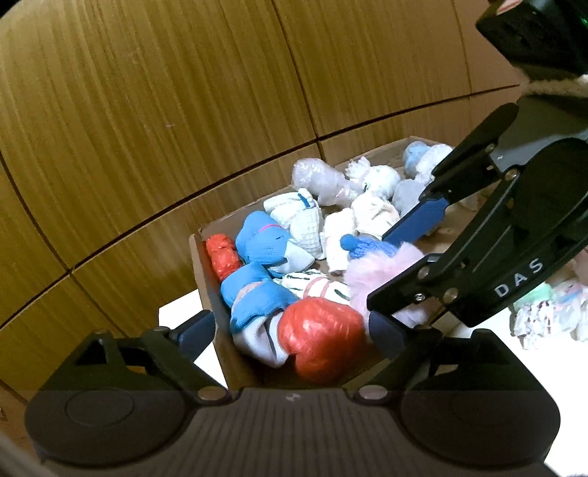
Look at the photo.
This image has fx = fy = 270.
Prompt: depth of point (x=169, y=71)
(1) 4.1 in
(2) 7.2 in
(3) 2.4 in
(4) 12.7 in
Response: 2

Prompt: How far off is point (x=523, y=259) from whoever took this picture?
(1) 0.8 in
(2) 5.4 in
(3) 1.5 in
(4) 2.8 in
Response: 4

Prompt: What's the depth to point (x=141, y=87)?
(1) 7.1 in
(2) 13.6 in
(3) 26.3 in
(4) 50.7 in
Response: 1

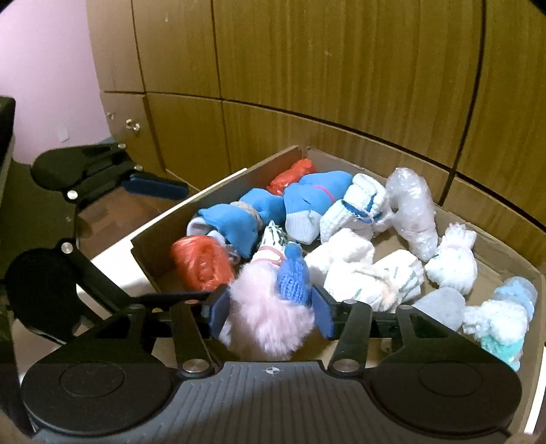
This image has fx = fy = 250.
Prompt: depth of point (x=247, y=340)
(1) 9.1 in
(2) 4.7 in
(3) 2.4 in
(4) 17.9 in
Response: 2

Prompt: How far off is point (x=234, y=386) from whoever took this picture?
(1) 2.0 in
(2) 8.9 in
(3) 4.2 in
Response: 1

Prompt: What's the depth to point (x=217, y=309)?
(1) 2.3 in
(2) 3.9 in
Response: 2

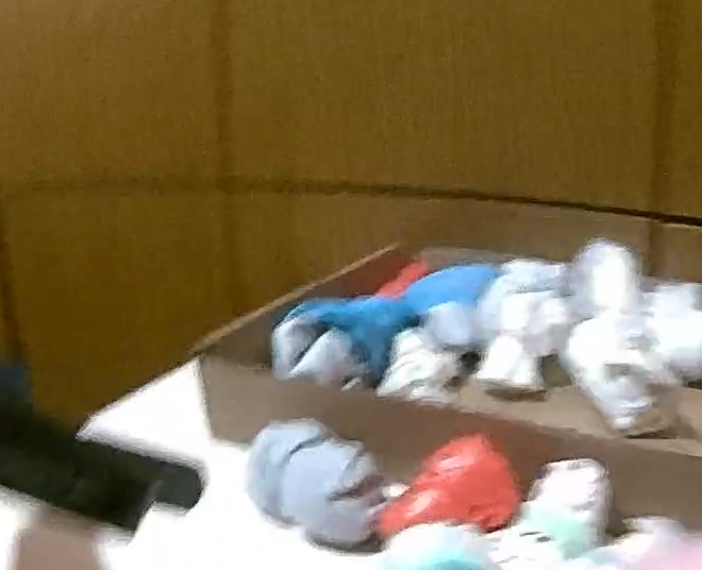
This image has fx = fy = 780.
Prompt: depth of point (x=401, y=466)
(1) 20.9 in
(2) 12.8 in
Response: 2

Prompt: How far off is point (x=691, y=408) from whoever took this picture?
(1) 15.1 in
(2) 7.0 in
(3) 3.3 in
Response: 1

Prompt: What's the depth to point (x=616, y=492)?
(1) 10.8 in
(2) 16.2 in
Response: 1

